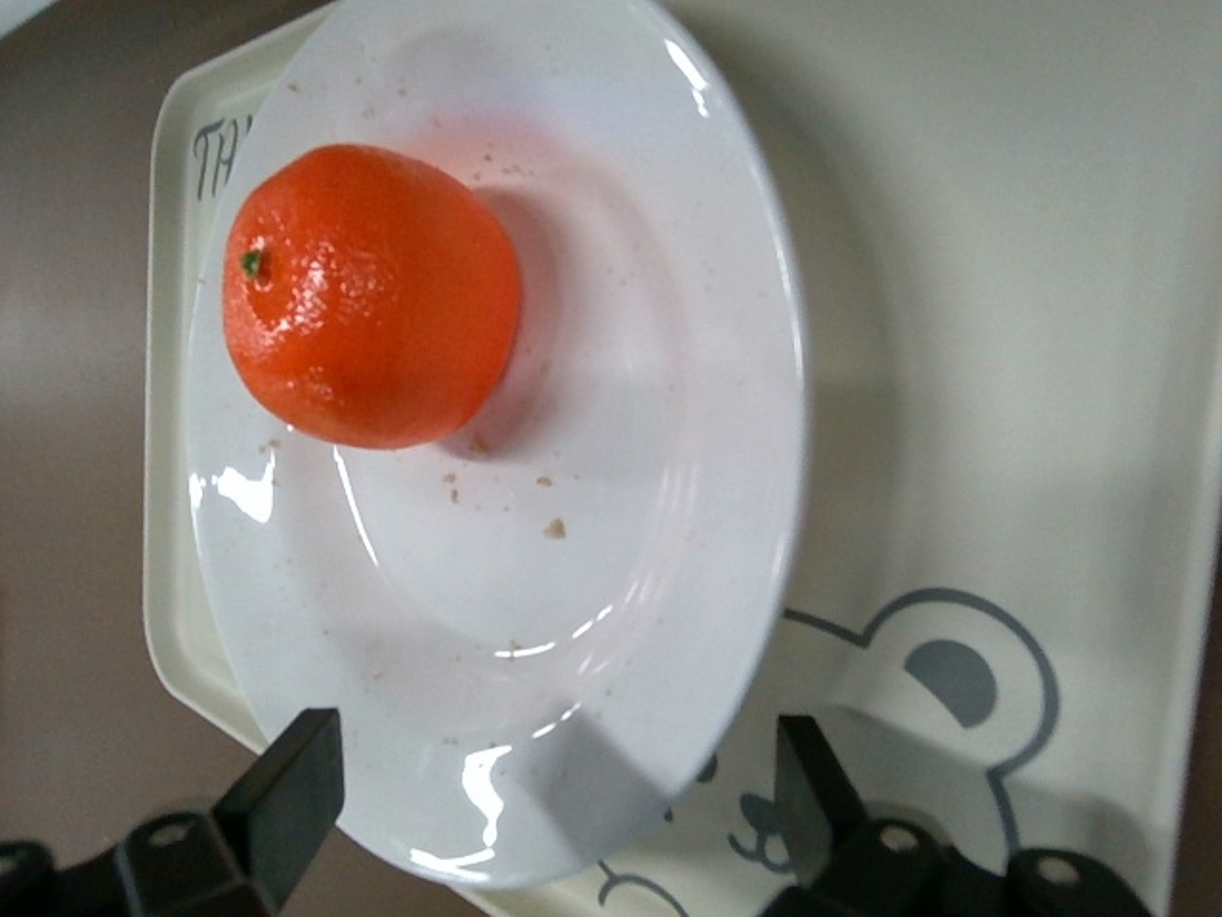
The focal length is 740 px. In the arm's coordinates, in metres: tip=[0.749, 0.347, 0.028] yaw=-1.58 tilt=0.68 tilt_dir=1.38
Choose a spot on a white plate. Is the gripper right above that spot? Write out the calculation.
White plate: at (650, 480)
Going straight down, the gripper lands at: (591, 719)
Error right in the picture ≈ 0.007 m
Error up in the picture ≈ 0.055 m
Picture right, in the arm's axes = (cos(yaw), sin(yaw)) = (cos(-1.58), sin(-1.58)) = (-0.009, -1.000)
Picture up, in the arm's axes = (-sin(yaw), cos(yaw)) = (1.000, -0.009)
Move = error right × picture right + error up × picture up = 0.007 × (-0.009, -1.000) + 0.055 × (1.000, -0.009) = (0.055, -0.007) m
Target = tip + move = (0.749, 0.347) + (0.055, -0.007) = (0.804, 0.340) m
Distance to move = √(0.055² + (-0.007)²) = 0.055 m
Lined up (within 0.02 m)? 0.055 ≥ 0.02, so no
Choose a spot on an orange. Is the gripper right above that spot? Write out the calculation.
Orange: at (373, 295)
Going straight down, the gripper lands at: (591, 719)
Error right in the picture ≈ -0.030 m
Error up in the picture ≈ 0.097 m
Picture right, in the arm's axes = (cos(yaw), sin(yaw)) = (cos(-1.58), sin(-1.58)) = (-0.009, -1.000)
Picture up, in the arm's axes = (-sin(yaw), cos(yaw)) = (1.000, -0.009)
Move = error right × picture right + error up × picture up = -0.030 × (-0.009, -1.000) + 0.097 × (1.000, -0.009) = (0.097, 0.029) m
Target = tip + move = (0.749, 0.347) + (0.097, 0.029) = (0.846, 0.376) m
Distance to move = √(0.097² + 0.029²) = 0.101 m
Lined up (within 0.02 m)? 0.101 ≥ 0.02, so no
